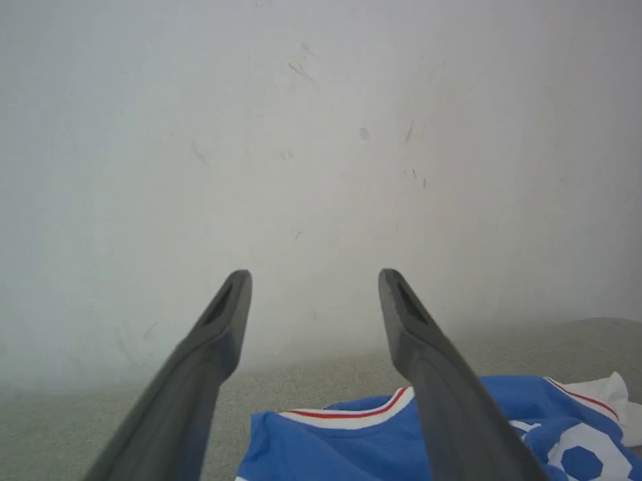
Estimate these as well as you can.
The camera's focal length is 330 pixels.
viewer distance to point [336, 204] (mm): 434
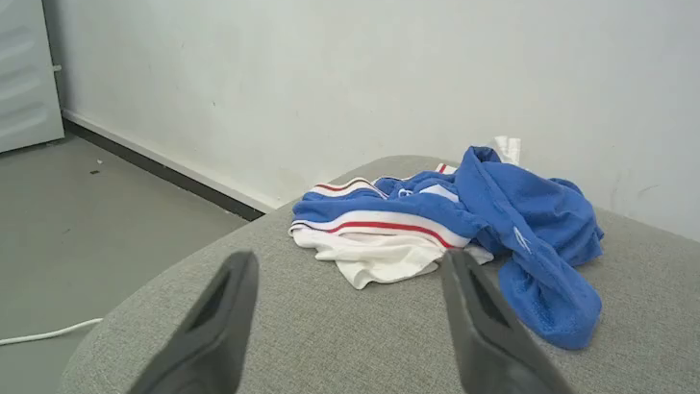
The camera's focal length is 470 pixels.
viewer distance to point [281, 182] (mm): 1080
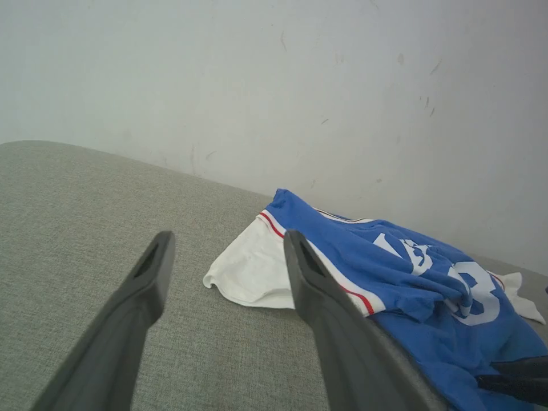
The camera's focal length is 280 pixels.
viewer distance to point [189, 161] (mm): 591
